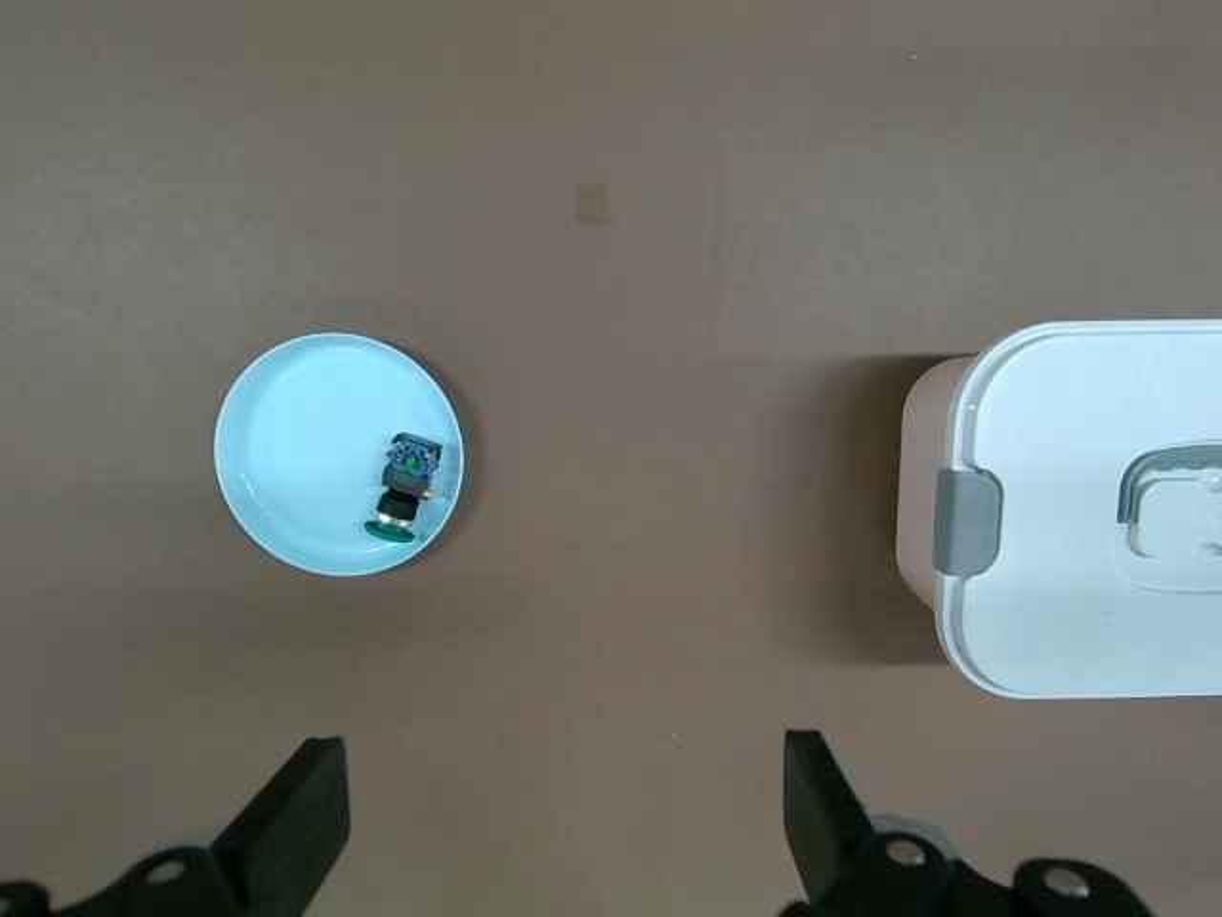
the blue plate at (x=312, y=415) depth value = 22.2 in
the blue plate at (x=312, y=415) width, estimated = 7.3 in
